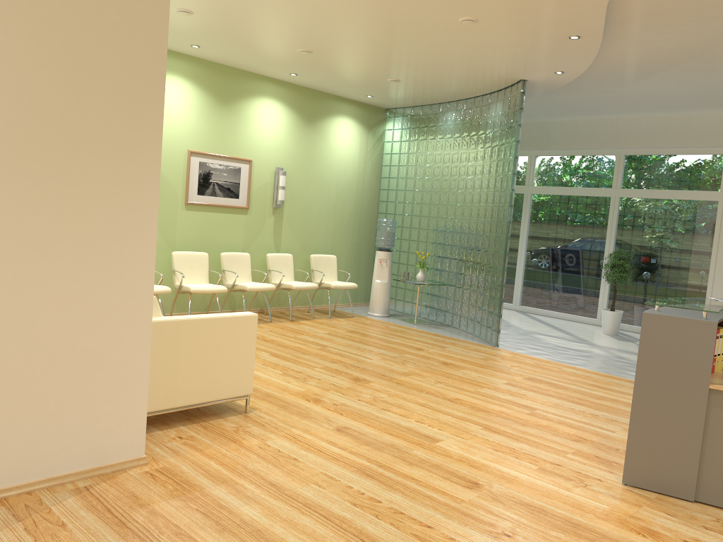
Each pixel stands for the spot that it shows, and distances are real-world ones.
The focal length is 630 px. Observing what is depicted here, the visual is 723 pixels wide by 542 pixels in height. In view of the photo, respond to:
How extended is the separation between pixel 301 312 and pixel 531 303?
4.61 meters

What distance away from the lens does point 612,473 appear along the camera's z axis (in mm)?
4036

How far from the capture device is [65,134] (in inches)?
120

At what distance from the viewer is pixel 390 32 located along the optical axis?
6.20 meters

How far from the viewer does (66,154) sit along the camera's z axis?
307 centimetres

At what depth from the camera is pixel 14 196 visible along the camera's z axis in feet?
9.61

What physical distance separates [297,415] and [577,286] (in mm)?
7681

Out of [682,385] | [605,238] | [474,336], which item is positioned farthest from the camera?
[605,238]

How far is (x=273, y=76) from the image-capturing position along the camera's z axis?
344 inches

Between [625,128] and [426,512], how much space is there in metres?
8.84

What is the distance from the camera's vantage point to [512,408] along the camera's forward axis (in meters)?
5.32

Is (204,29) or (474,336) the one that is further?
(474,336)

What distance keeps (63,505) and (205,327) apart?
1486 mm

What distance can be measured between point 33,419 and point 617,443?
387 cm

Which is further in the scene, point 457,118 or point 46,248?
point 457,118

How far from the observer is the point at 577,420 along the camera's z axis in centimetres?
513

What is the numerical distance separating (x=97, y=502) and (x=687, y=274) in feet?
30.5

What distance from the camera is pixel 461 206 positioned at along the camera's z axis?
9.17 metres

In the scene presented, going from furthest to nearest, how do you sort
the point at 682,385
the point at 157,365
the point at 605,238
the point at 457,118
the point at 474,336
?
the point at 605,238, the point at 457,118, the point at 474,336, the point at 157,365, the point at 682,385

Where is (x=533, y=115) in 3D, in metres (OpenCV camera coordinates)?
(2.97, -2.69, 10.81)

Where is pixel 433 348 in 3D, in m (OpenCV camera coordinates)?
(0.87, 0.94, 7.58)

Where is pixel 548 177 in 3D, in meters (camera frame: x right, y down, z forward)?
(3.40, -1.70, 11.36)

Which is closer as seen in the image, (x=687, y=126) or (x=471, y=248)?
(x=471, y=248)
